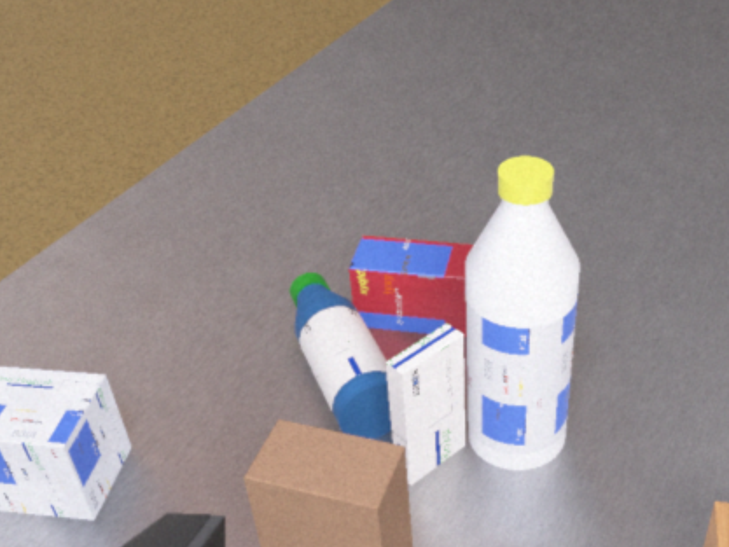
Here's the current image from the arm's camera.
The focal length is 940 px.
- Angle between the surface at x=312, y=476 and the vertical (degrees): 90
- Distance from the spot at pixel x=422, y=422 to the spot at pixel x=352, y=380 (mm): 64
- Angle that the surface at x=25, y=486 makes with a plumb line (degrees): 0
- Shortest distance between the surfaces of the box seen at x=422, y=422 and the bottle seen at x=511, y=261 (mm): 4
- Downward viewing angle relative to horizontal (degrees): 37
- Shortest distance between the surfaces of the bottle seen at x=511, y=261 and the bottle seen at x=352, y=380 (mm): 41
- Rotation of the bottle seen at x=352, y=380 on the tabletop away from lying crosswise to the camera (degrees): 70
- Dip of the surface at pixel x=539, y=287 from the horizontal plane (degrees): 64
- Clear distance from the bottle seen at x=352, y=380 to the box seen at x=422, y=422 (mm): 25
